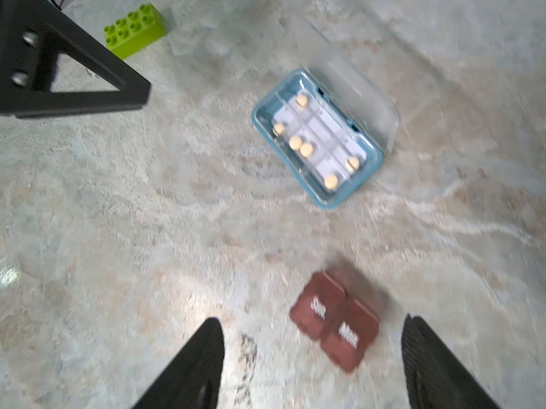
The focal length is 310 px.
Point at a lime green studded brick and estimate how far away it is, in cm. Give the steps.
Position in the image: (136, 30)
Opposite edges: (126, 17), (144, 47)
Apparent size = sqrt((144 - 126)^2 + (47 - 17)^2) = 35 px
True size ≈ 3.8 cm
Distance from the camera = focal length * true size / apparent size = 310 * 3.8 / 35 = 33.7 cm
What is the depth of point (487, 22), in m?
0.276
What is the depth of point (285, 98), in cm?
29.0
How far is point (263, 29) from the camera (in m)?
0.328
